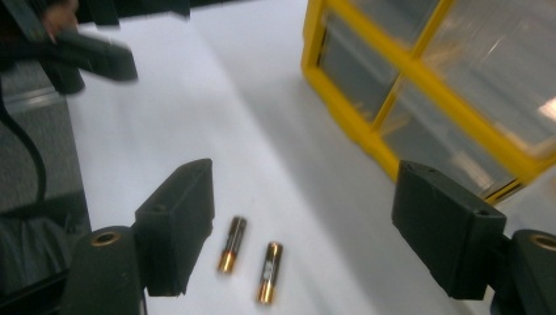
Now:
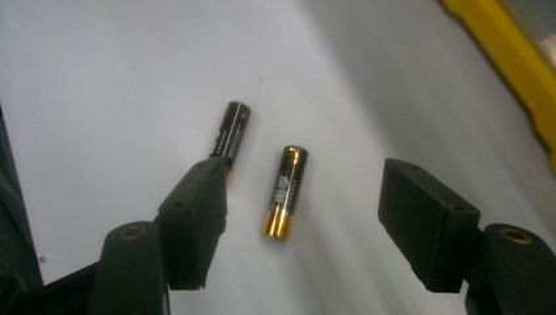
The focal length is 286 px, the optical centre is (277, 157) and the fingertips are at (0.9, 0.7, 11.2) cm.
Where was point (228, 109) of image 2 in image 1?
[233, 221]
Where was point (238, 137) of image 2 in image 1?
[239, 238]
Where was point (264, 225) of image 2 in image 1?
[256, 294]
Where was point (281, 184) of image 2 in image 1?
[267, 267]
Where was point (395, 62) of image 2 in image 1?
[336, 185]
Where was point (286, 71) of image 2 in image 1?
[268, 194]
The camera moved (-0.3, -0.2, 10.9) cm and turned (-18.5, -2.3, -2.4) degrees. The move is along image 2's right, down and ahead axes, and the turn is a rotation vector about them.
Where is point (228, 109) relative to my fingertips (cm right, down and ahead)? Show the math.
In image 1: (233, 221)
Lens distortion: small, but the parallax is too slight for a reliable depth
Depth by eye ≈ 15.6 cm
Right of the camera = (x - centre x) * depth / focal length = (228 - 277) * 15.6 / 286 = -2.7 cm
Down from the camera = (y - centre y) * depth / focal length = (109 - 157) * 15.6 / 286 = -2.6 cm
From the fingertips = (right, down, depth) - fingertips = (-2.7, -2.6, 15.6) - (0.9, 0.7, 11.2) = (-3.6, -3.3, 4.4) cm
Between the fingers? no
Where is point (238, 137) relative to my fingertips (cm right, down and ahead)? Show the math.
In image 1: (239, 238)
Lens distortion: small
Without the rotation = (239, 238) rotated by (18.5, 2.3, 2.4) degrees = (251, 142)
Shift in x = 251 - 238 = 13 px
Pixels from centre = 251 - 277 = -26 px
Depth = (focal length * move right - pixels from centre * move ahead) / shift = (286 * (-0.3) - (-26) * 10.9) / 13 = (-85.8 - (-283.4)) / 13 = 197.6 / 13 = 15.2 cm
Right of the camera = (x - centre x) * depth / focal length = (238 - 277) * 15.2 / 286 = -2.1 cm
Down from the camera = (y - centre y) * depth / focal length = (137 - 157) * 15.2 / 286 = -1.1 cm
From the fingertips = (right, down, depth) - fingertips = (-2.1, -1.1, 15.2) - (0.9, 0.7, 11.2) = (-3.0, -1.8, 4.0) cm
Between the fingers? no
